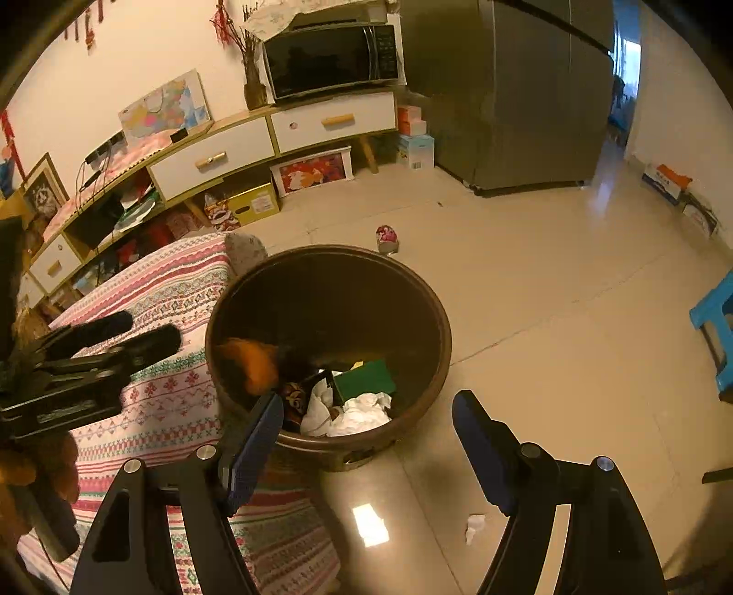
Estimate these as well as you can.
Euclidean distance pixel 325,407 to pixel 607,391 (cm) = 61.6
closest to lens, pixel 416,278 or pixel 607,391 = pixel 416,278
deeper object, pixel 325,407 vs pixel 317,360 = pixel 317,360
